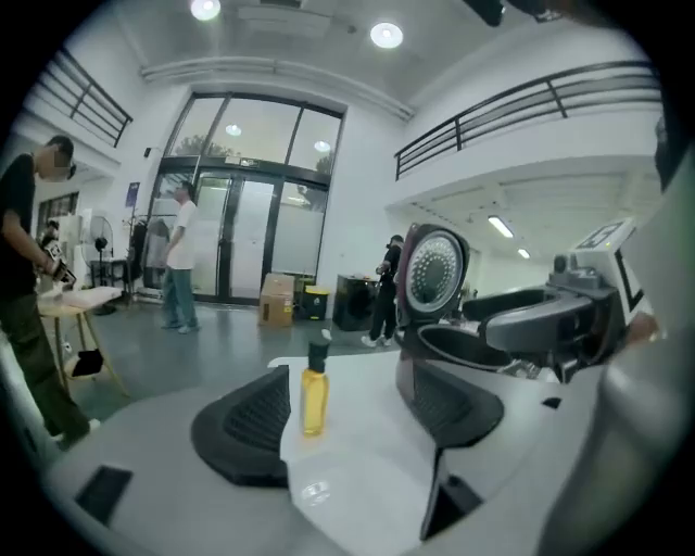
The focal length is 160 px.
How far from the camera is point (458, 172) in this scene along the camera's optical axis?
67.04 inches

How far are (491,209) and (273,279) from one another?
430.4 centimetres

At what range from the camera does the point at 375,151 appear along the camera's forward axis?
2.969 meters

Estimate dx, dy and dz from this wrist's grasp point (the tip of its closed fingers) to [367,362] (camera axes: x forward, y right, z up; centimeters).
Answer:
(43.6, 5.2, -23.1)

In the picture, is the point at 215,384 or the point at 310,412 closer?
the point at 310,412

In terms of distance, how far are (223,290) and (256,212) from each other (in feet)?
5.196

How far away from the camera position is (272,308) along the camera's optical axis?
7.268 feet

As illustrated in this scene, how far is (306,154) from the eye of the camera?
2.751m

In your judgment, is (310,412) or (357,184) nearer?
(310,412)

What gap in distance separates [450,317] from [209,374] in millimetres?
4316

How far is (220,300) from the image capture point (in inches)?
102.91

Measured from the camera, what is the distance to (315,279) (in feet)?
10.731

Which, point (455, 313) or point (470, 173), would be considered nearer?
point (470, 173)

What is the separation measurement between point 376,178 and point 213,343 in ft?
12.855

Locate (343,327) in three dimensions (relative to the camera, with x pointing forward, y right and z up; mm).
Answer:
(2518, -107, -712)

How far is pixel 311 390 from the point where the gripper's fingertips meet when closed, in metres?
0.185

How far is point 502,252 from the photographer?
4.716 m

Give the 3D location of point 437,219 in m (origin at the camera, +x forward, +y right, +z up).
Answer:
(3.869, 2.267, 1.633)

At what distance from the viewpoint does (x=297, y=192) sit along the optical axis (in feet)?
9.438

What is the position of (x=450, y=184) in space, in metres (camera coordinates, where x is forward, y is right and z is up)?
(1.876, 1.380, 1.362)

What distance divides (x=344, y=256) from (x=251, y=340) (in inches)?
84.32

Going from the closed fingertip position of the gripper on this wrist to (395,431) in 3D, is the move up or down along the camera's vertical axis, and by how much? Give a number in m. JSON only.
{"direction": "down", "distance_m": 0.263}

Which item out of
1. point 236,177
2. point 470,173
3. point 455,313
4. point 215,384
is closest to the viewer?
point 215,384

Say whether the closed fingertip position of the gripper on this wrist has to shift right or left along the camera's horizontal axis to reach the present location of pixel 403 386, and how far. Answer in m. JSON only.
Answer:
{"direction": "right", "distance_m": 0.122}

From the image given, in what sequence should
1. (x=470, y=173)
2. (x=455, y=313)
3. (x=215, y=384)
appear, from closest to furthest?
1. (x=215, y=384)
2. (x=470, y=173)
3. (x=455, y=313)

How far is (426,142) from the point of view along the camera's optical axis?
7.624ft

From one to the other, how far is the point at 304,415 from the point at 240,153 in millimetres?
3912
